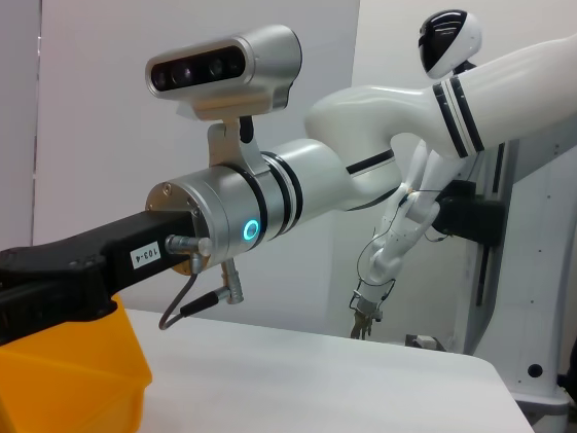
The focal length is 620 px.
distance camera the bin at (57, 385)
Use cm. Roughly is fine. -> 46 cm
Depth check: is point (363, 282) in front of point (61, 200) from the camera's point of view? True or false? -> False
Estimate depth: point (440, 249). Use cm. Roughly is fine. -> 256 cm
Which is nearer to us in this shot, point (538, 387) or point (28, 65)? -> Point (28, 65)
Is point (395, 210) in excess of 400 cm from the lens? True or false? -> False
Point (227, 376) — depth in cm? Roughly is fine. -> 61 cm
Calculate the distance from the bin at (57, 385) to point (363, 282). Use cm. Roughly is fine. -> 165 cm
